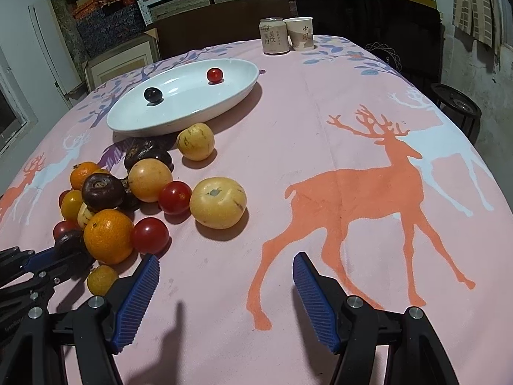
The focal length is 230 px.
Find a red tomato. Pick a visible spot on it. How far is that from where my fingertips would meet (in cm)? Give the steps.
Where the fingertips would meet: at (229, 260), depth ≈ 12.9 cm
Red tomato: at (174, 196), depth ≈ 18.6 cm
Forward = object depth - fingertip depth = 18.6 - 12.9 = 5.7 cm
Right of the fingertips ≈ -4.5 cm
Down from the fingertips ≈ -3.7 cm
Distance = sqrt(forward^2 + right^2 + down^2) = sqrt(5.7^2 + (-4.5)^2 + (-3.7)^2) = 8.2 cm
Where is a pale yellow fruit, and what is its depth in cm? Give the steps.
Position in the image: (195, 141)
Edge pixels: (180, 152), (213, 133)
Apparent span = sqrt((213 - 180)^2 + (152 - 133)^2) = 38 px
Actual span ≈ 3.8 cm
Distance from the camera = focal length * actual span / apparent span = 230 * 3.8 / 38 = 23.0 cm
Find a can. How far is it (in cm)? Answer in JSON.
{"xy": [274, 34], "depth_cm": 41.9}
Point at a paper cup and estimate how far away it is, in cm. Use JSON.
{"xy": [299, 27], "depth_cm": 40.3}
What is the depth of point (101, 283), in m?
0.147
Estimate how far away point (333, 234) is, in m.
0.154
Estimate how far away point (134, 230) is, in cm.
16.9
